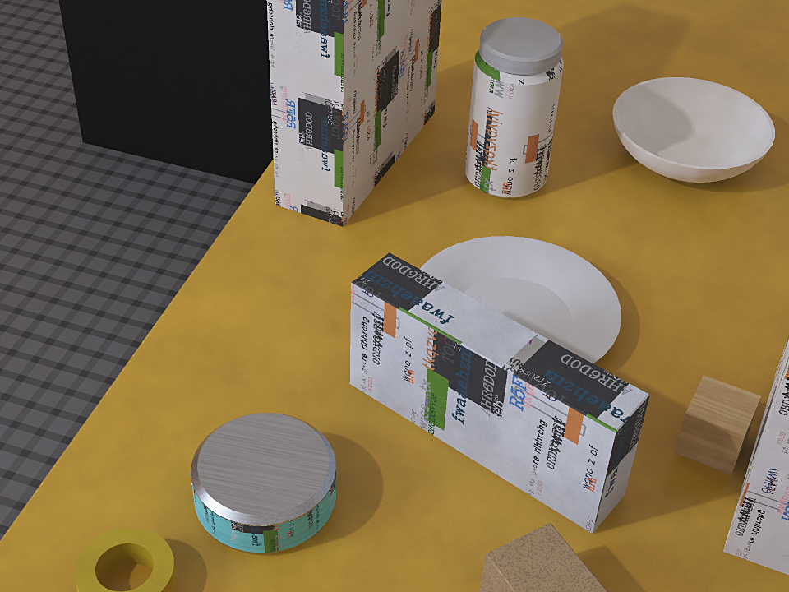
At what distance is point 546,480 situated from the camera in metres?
0.734

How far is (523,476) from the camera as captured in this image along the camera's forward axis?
747mm

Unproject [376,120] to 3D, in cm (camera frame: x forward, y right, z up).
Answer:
(93.1, -1.4, 13.3)

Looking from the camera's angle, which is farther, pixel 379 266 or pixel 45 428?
pixel 45 428

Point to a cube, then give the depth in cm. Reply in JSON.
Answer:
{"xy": [717, 424], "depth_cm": 75.1}

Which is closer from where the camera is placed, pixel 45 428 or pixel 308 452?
pixel 308 452

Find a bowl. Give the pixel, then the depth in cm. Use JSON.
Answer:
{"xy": [692, 128], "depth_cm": 104.2}

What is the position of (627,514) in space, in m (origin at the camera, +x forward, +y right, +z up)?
(0.745, 0.141, -0.132)

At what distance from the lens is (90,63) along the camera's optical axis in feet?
7.191

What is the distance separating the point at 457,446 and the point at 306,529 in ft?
0.386

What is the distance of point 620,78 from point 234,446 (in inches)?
22.01

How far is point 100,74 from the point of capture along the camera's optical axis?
7.219ft

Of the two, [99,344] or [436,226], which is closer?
[436,226]

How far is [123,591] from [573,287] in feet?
1.264

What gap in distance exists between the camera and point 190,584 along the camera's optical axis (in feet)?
2.291

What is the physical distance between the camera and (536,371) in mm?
703

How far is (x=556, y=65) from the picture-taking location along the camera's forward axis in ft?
2.976

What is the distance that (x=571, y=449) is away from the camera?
2.307 ft

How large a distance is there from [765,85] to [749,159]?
0.587 feet
